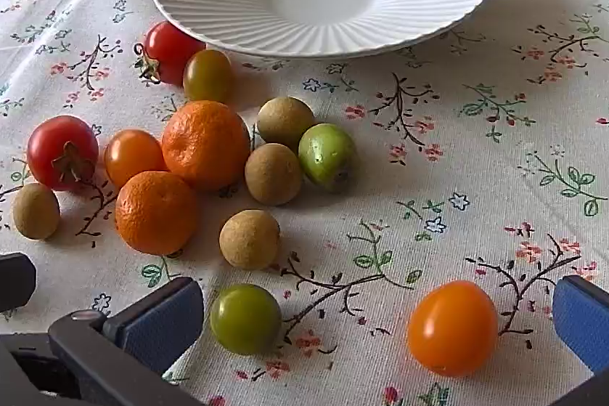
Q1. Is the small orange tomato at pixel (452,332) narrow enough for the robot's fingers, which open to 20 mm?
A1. No

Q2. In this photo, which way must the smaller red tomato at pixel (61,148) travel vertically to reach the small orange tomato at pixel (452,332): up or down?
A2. Down

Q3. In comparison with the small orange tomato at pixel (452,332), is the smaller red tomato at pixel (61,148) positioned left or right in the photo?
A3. Left

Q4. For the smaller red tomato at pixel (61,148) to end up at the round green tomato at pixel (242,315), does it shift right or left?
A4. Right

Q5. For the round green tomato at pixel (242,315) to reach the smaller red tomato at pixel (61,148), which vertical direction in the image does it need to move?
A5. Up

